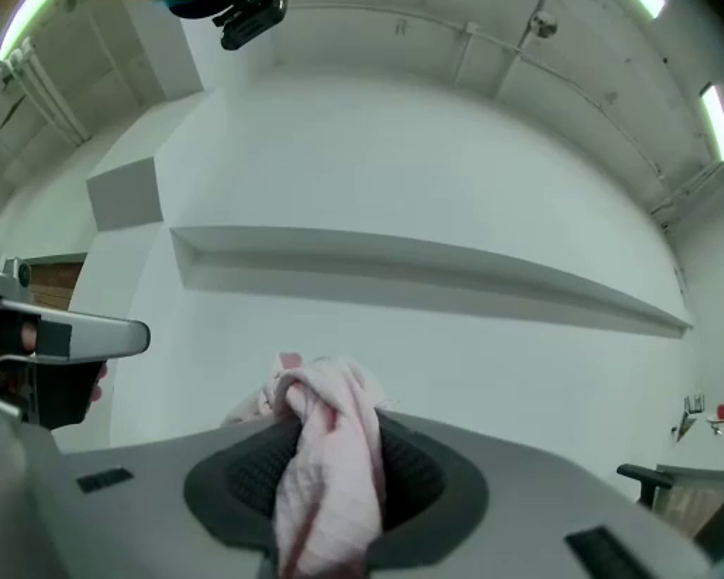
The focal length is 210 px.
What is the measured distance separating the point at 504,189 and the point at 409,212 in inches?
18.74

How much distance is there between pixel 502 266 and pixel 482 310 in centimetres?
16.4

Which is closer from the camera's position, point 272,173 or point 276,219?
point 276,219

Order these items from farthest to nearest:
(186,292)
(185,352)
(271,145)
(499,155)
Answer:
1. (499,155)
2. (271,145)
3. (186,292)
4. (185,352)

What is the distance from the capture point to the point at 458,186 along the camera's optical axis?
2.276 ft

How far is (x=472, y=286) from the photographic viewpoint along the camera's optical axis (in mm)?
737

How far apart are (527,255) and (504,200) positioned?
0.233 meters

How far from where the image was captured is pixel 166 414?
433 mm

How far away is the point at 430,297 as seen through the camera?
69.6cm

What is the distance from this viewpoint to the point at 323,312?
0.632m

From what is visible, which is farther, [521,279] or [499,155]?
[499,155]

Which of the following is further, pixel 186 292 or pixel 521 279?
pixel 521 279

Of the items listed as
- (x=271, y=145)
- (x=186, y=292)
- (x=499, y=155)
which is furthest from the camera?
(x=499, y=155)

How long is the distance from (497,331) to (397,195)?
0.567m

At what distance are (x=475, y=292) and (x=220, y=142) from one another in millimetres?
1140

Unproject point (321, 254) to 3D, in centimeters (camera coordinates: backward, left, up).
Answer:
(-67.6, 12.8, 11.5)

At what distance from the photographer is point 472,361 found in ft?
2.081

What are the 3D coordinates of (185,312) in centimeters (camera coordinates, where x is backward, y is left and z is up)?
(-56.7, 58.6, -6.5)

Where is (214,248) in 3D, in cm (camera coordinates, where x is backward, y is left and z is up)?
(-63.1, 50.1, 15.1)

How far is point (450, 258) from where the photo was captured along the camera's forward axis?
663 mm

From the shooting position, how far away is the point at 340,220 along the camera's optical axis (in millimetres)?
571

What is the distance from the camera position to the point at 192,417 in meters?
0.450

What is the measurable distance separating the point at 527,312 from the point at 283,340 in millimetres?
896
